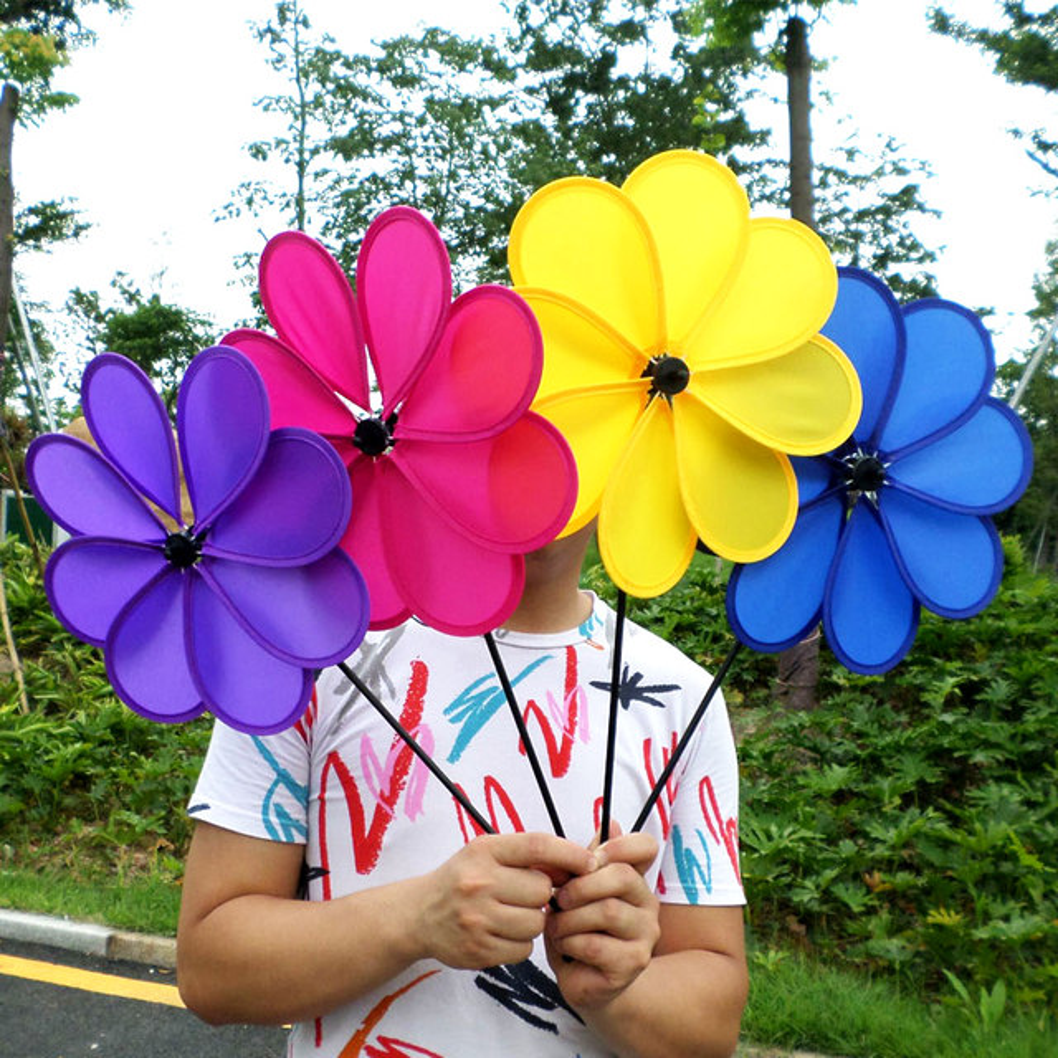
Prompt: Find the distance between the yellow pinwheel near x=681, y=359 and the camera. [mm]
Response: 1184 millimeters

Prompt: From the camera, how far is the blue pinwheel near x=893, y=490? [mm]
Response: 1259 millimeters

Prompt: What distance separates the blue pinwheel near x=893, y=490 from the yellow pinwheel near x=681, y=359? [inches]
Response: 8.5 inches

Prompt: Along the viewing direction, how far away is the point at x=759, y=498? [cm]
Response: 119.6 centimeters

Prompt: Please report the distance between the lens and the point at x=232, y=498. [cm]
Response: 109.5 centimeters

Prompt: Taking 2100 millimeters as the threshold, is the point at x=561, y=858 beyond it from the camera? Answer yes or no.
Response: no

